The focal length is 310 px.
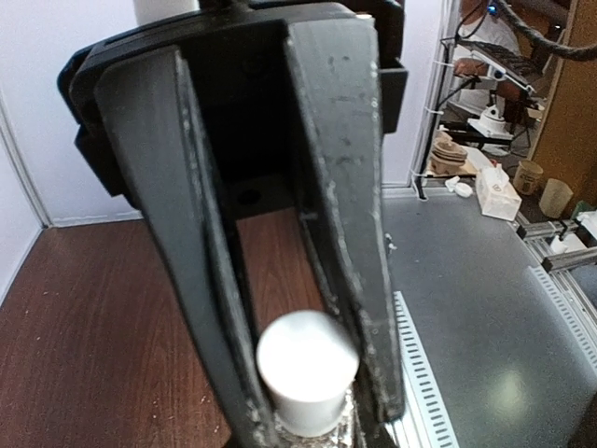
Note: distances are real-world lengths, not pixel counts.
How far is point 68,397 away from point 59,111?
0.577m

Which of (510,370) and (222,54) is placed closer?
(222,54)

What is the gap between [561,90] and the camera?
1846 mm

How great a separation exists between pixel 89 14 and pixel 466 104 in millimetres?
1509

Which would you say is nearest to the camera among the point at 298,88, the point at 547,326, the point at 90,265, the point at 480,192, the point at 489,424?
the point at 298,88

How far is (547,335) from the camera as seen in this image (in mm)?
445

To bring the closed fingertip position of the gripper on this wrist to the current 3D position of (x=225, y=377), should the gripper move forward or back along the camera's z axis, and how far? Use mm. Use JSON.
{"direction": "back", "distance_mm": 49}

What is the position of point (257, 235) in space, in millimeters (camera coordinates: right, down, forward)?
(-99, 4, 636)

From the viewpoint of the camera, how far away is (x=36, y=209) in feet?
2.045

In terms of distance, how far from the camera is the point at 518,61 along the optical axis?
56.3cm

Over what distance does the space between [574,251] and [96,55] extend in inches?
35.66

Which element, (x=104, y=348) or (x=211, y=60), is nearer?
(x=211, y=60)

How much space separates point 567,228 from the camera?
2.124ft

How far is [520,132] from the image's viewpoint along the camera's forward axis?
3.297m

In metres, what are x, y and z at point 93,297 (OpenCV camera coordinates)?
(-0.402, 0.120, 0.493)

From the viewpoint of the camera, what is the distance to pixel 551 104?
2.000 meters

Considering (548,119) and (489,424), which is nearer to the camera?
(489,424)

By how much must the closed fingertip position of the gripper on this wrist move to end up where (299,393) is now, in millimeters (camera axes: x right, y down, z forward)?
(-2, -28, -49)

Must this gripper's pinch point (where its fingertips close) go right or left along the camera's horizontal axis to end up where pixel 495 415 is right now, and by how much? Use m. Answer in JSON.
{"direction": "right", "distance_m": 0.275}

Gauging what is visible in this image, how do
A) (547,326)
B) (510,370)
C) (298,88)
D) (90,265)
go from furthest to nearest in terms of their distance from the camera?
(90,265), (547,326), (510,370), (298,88)

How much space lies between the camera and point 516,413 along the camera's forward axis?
1.137 ft

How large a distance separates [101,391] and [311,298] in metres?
0.378

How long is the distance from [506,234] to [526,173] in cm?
210.4

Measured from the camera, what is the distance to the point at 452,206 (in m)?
0.728

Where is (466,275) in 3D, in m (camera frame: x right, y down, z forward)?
(0.315, 0.083, 0.559)

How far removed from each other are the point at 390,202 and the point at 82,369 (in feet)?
2.369

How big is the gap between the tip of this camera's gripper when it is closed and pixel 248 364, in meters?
0.056
